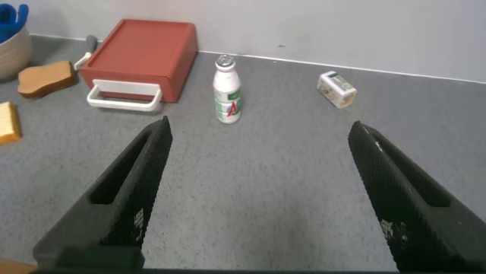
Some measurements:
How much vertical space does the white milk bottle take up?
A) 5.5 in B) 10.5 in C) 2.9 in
A
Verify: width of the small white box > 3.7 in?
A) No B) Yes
A
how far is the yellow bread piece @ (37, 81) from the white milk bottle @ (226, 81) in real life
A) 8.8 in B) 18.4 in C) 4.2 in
B
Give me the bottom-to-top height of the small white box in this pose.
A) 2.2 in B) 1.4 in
B
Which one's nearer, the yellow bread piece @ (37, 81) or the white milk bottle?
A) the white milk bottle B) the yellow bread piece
A
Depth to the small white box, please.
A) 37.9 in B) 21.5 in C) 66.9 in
B
